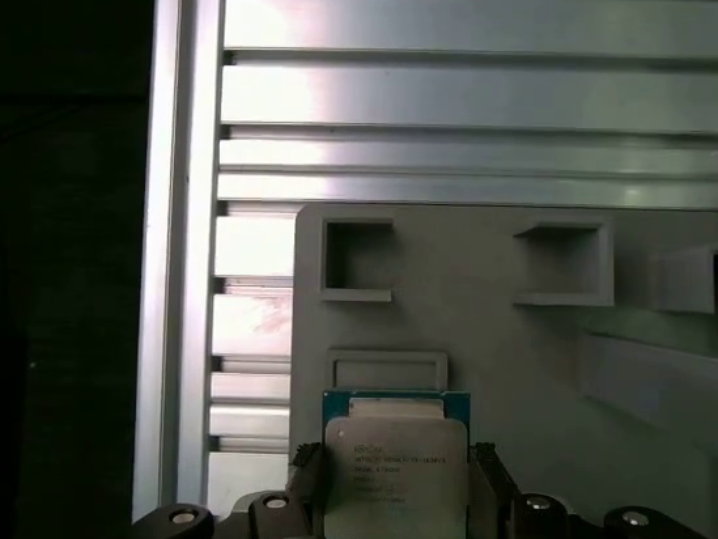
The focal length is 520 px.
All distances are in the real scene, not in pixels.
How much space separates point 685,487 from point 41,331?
119.5 centimetres

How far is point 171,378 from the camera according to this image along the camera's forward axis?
26.5cm

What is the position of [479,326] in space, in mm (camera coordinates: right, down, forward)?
(59, 28, 254)

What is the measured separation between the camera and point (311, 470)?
138 millimetres

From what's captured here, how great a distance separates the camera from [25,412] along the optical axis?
1097 mm

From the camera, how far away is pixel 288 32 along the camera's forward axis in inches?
10.61

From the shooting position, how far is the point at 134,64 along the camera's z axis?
1.115 m

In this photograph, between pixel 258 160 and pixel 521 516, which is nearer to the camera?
pixel 521 516

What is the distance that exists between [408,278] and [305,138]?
0.296 ft

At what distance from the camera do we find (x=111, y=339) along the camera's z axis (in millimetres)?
1095

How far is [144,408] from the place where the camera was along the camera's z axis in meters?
0.263

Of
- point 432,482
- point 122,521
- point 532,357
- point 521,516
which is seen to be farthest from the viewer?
point 122,521

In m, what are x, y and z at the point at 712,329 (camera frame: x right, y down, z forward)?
(0.175, 0.030, 0.253)

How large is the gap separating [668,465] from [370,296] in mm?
172

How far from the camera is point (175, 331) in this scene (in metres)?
0.267

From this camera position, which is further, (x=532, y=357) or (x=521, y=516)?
(x=532, y=357)

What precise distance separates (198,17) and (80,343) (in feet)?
3.316
